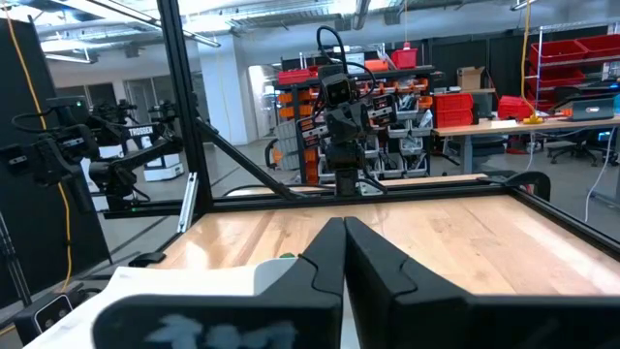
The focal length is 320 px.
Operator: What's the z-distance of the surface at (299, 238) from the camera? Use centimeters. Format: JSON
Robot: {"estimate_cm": 57.9}
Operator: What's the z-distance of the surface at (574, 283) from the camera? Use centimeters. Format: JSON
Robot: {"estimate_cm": 37.6}
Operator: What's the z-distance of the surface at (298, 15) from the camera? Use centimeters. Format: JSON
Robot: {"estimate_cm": 458.8}
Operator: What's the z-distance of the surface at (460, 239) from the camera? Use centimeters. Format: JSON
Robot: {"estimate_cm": 51.0}
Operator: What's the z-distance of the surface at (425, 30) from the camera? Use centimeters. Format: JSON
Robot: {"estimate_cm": 430.3}
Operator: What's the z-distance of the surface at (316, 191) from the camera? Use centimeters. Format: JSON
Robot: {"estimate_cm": 79.5}
